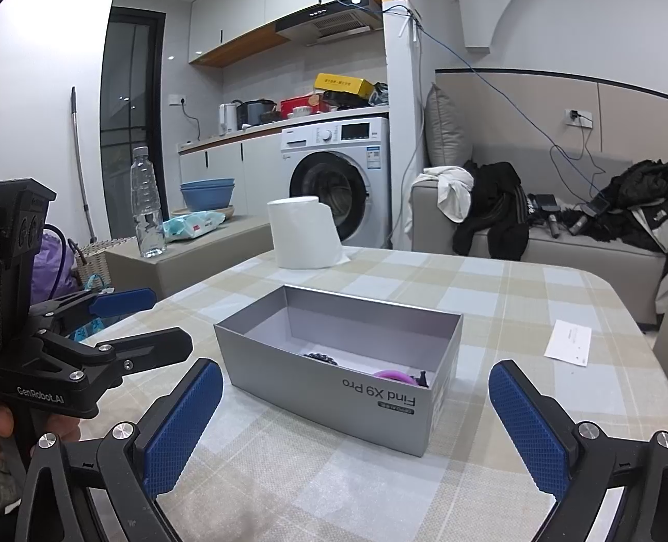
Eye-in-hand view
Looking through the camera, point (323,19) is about 152.2 centimeters away.
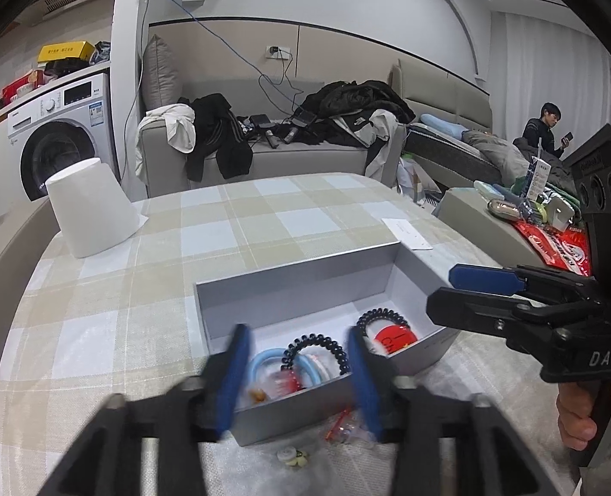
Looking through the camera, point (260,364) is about 18.2 centimeters away.
